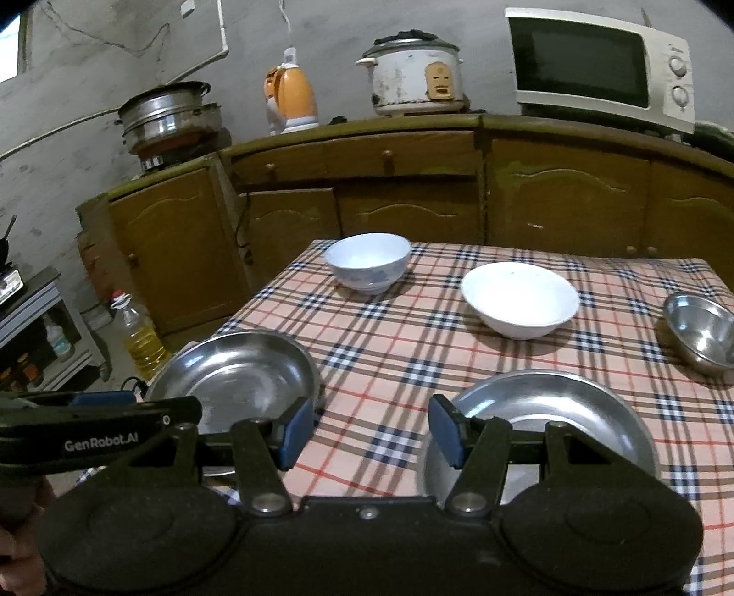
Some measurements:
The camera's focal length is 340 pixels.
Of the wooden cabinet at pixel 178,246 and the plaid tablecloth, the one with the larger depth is the wooden cabinet.
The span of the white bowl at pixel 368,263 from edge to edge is 11.8 cm.
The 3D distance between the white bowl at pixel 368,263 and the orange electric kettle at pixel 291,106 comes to 68.0 cm.
